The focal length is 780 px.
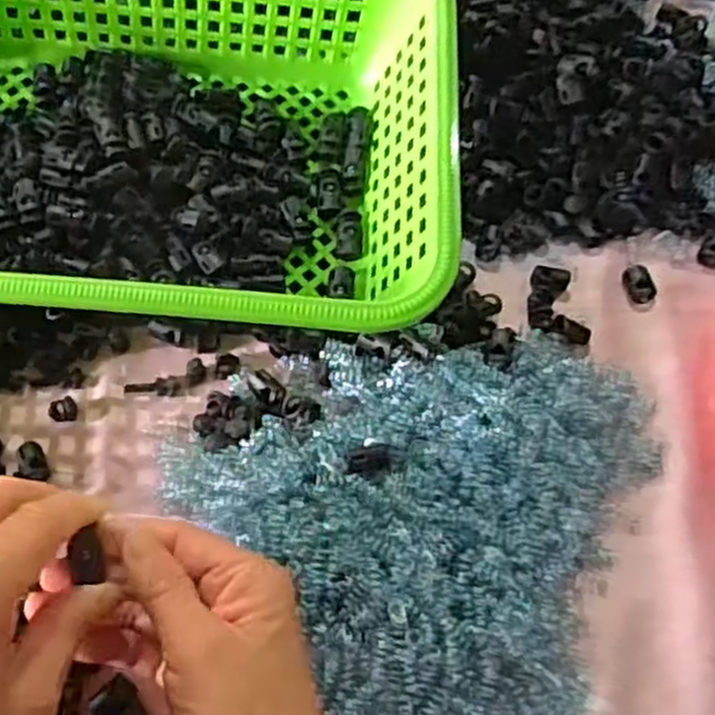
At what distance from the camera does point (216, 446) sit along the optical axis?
383 millimetres

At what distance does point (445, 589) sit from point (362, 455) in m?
0.068

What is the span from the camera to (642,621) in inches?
14.90

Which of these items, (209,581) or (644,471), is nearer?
(209,581)

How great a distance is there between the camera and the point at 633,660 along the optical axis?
14.59 inches

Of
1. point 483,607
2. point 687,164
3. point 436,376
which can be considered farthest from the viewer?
point 687,164

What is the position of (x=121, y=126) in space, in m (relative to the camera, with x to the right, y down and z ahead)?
(-0.130, -0.127, 0.409)

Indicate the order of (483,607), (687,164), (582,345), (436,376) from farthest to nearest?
(687,164) → (582,345) → (436,376) → (483,607)

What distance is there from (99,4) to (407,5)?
0.172m

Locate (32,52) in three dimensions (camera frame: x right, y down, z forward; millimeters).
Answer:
(-199, -187, 448)

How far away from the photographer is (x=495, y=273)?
1.549ft

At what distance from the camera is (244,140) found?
442 millimetres

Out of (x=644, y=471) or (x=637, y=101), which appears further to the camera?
(x=637, y=101)

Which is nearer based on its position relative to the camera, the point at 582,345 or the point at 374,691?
the point at 374,691

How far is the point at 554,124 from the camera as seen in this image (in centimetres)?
48.3

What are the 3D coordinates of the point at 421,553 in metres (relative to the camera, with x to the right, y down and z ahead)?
(0.026, 0.087, 0.357)

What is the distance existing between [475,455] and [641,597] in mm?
96

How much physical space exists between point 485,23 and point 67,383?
0.321 metres

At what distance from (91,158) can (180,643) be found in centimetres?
25.5

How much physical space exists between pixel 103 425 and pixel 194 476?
60mm

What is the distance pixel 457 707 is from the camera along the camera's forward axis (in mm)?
342

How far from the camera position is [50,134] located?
41.5cm

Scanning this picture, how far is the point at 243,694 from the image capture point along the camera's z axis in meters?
0.273
